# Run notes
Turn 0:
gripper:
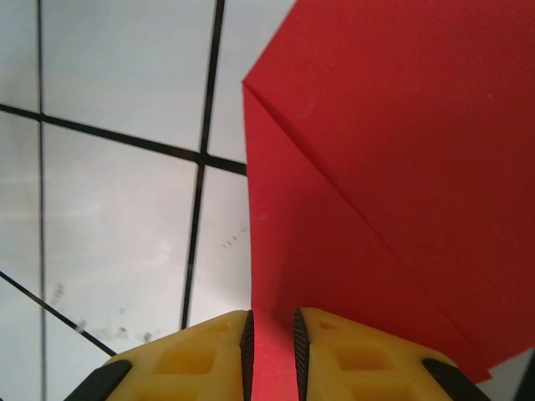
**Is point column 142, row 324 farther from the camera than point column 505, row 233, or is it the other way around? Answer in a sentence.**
Between point column 142, row 324 and point column 505, row 233, the more distant from the lens is point column 142, row 324.

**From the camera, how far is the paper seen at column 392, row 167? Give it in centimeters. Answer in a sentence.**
The photo places the paper seen at column 392, row 167 at a depth of 8 cm.

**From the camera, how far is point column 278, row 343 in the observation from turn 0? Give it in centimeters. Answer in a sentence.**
Point column 278, row 343 in the observation from turn 0 has a depth from the camera of 10 cm.

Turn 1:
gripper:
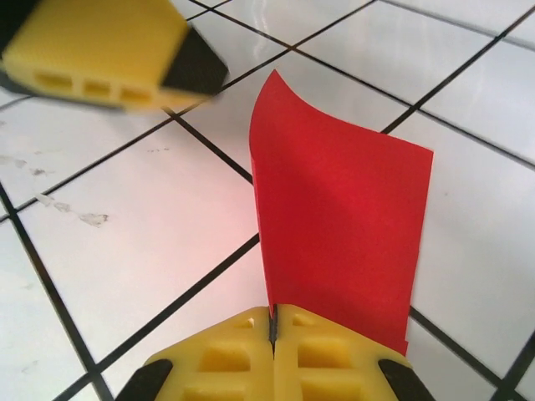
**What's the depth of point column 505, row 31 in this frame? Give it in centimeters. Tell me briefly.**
Point column 505, row 31 sits 23 cm from the camera.

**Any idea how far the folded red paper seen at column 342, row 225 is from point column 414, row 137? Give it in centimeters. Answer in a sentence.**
The folded red paper seen at column 342, row 225 and point column 414, row 137 sit about 7 cm from each other.

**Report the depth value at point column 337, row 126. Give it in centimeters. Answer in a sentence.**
In this image, the depth of point column 337, row 126 is roughly 18 cm.

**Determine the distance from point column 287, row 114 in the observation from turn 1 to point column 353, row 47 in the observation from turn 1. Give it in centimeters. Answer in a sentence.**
From point column 287, row 114 in the observation from turn 1 to point column 353, row 47 in the observation from turn 1 it is 8 cm.

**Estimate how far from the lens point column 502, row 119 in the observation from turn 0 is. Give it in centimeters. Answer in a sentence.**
Looking through the camera, point column 502, row 119 in the observation from turn 0 is about 7 cm away.

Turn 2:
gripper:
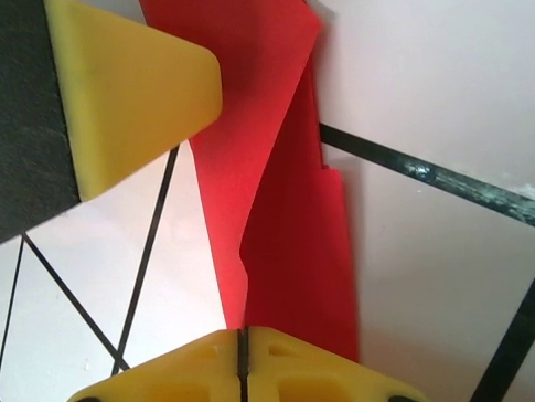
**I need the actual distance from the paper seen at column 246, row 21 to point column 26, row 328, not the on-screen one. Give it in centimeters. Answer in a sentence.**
Going straight from the paper seen at column 246, row 21 to point column 26, row 328 covers 19 cm.

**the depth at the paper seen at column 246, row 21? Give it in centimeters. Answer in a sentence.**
Seen from the camera, the paper seen at column 246, row 21 lies at a depth of 11 cm.

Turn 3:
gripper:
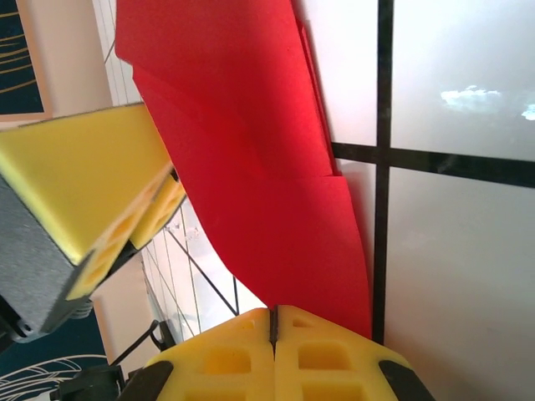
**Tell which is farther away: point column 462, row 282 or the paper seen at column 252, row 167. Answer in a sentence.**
Of the two, point column 462, row 282 and the paper seen at column 252, row 167, the farther is the paper seen at column 252, row 167.

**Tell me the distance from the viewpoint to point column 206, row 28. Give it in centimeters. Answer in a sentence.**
The camera is separated from point column 206, row 28 by 10 cm.

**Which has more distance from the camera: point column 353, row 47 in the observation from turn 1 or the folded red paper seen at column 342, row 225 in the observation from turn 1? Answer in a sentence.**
Between the folded red paper seen at column 342, row 225 in the observation from turn 1 and point column 353, row 47 in the observation from turn 1, the greater distance from the camera belongs to point column 353, row 47 in the observation from turn 1.

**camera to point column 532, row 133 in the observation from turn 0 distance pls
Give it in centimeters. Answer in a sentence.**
The camera depth at point column 532, row 133 in the observation from turn 0 is 7 cm.

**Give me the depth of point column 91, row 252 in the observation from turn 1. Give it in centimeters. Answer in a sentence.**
From the look of it, point column 91, row 252 in the observation from turn 1 is 15 cm from the camera.

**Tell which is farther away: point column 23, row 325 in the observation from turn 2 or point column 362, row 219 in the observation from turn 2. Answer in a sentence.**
Of point column 23, row 325 in the observation from turn 2 and point column 362, row 219 in the observation from turn 2, the more remote from the camera is point column 23, row 325 in the observation from turn 2.

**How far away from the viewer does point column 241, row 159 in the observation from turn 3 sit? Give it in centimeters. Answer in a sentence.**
The depth of point column 241, row 159 in the observation from turn 3 is 10 cm.

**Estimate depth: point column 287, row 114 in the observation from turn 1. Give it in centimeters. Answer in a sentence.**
The camera sees point column 287, row 114 in the observation from turn 1 at a depth of 19 cm.

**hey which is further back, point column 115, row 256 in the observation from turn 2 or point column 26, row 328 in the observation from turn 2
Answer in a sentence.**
Ranking point column 115, row 256 in the observation from turn 2 and point column 26, row 328 in the observation from turn 2 by depth, the farther comes out as point column 26, row 328 in the observation from turn 2.

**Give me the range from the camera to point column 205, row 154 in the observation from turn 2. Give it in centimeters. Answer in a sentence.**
Point column 205, row 154 in the observation from turn 2 lies at roughly 12 cm from the camera.

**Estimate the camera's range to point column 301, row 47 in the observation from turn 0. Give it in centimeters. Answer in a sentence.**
The distance between the lens and point column 301, row 47 in the observation from turn 0 is 9 cm.

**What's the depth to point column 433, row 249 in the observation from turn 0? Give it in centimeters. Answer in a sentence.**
The distance between the lens and point column 433, row 249 in the observation from turn 0 is 8 cm.

